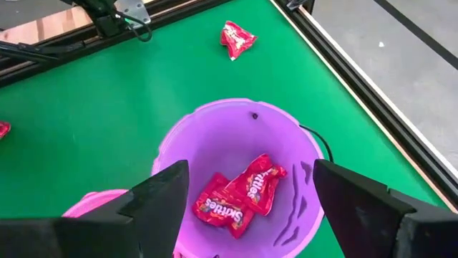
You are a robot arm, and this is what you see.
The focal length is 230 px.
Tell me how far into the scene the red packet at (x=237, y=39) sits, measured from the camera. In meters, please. Around 0.466 m
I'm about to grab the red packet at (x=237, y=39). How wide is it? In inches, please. Around 2.3 in
